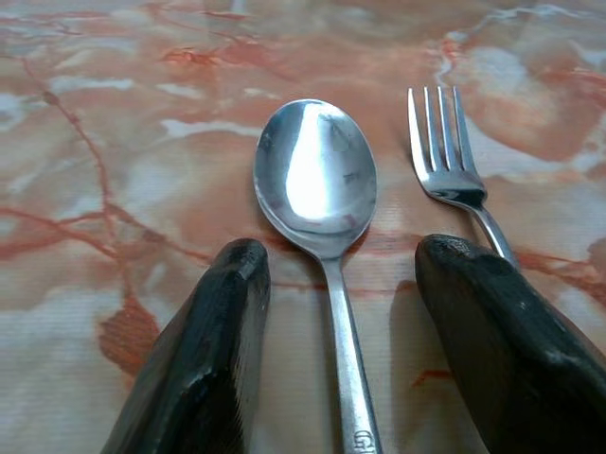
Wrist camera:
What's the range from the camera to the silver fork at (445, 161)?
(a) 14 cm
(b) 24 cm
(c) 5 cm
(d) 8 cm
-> (a)
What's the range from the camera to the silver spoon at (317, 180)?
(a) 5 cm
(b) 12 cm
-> (b)
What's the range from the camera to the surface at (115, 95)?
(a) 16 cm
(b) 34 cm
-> (a)
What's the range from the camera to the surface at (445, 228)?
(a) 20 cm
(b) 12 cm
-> (b)
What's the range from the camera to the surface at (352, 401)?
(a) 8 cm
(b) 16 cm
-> (a)
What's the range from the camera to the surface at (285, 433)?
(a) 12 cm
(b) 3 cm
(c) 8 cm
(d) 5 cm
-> (c)
